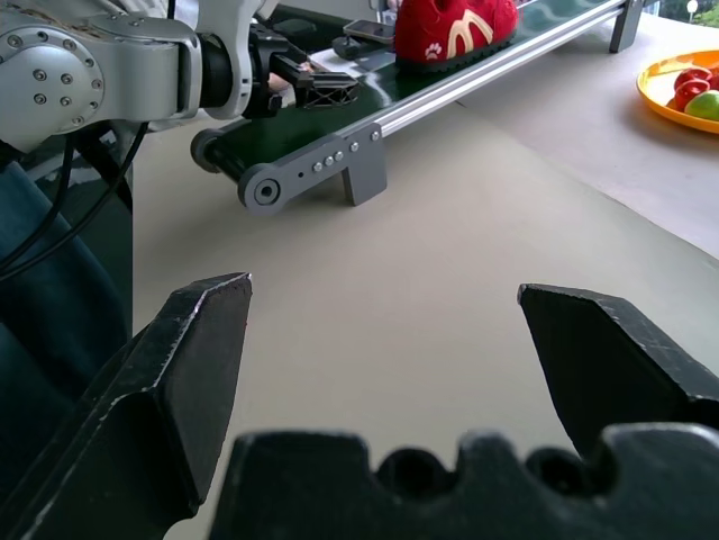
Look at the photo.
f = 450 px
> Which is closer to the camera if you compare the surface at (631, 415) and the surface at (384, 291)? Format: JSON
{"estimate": "surface at (631, 415)"}
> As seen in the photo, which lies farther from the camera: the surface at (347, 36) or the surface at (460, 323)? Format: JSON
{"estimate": "surface at (347, 36)"}
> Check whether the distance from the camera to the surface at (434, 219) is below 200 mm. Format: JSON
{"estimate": false}
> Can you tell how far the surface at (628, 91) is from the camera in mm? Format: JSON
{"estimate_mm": 508}
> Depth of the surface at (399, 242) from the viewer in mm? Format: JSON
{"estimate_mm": 362}
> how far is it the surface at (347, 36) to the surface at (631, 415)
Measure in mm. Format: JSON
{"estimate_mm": 589}
